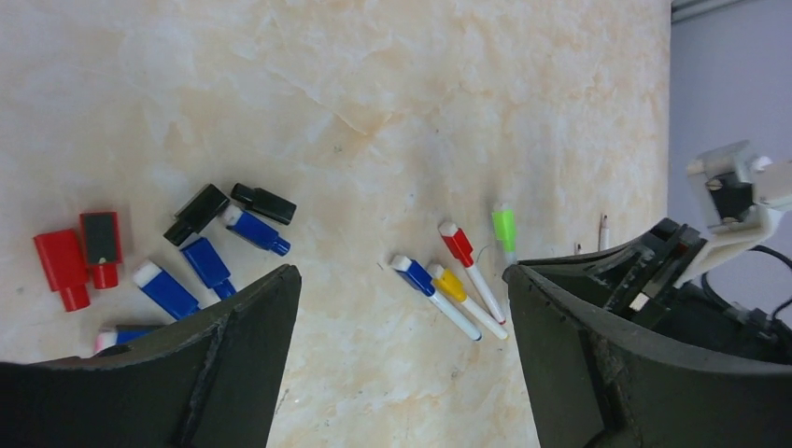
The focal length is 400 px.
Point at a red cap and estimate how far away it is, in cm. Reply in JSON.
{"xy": [59, 251], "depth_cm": 16.3}
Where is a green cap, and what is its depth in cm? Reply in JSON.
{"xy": [504, 224], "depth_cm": 34.2}
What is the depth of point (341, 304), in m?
0.258
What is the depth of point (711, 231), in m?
0.215
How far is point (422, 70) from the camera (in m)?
0.294
